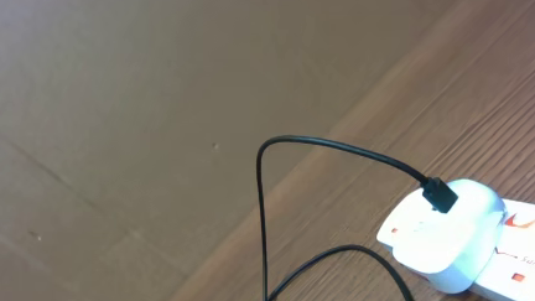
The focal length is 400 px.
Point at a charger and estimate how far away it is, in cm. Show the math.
Location: (448, 242)
Opposite edges: (415, 272), (479, 182)
Size in pixels = sqrt((479 - 415)^2 + (272 - 182)^2) = 110 px
Physical size ≈ 6.9 cm
Distance from the camera = focal length * physical size / size in pixels = 400 * 6.9 / 110 = 25.1 cm
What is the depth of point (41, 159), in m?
0.59
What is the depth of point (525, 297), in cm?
21.9
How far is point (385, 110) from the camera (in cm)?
53.2
